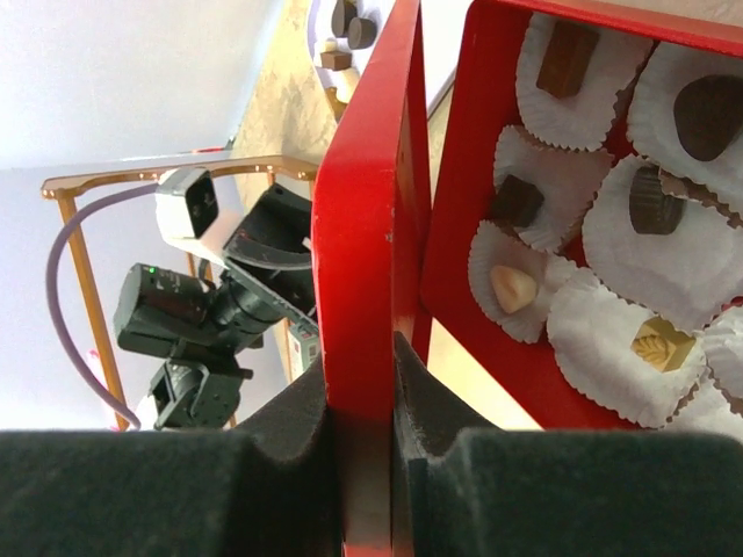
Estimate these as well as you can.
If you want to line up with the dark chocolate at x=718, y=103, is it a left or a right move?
Hmm, right.
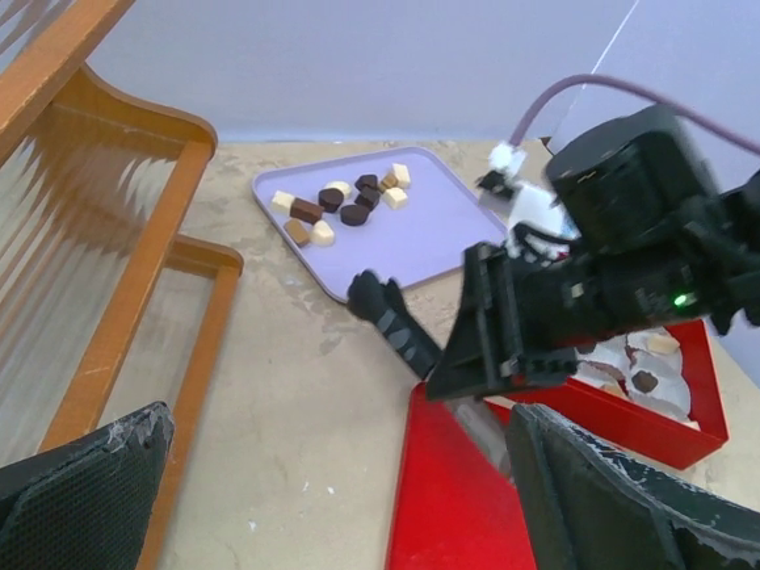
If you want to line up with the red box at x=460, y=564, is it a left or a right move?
Hmm, right.
